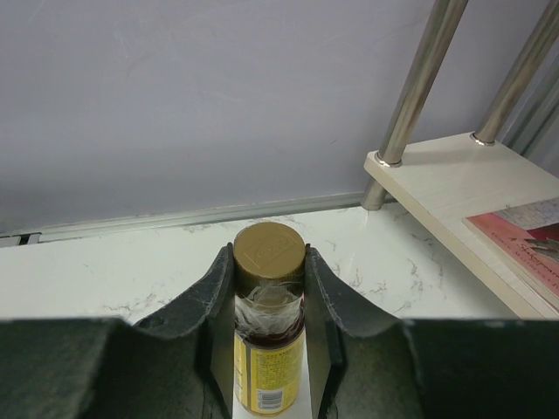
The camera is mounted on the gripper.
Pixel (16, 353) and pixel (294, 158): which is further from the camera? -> pixel (294, 158)
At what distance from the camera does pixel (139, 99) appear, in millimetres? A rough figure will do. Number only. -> 335
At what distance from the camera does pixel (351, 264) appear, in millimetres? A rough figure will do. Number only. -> 349
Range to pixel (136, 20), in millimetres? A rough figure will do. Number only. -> 289
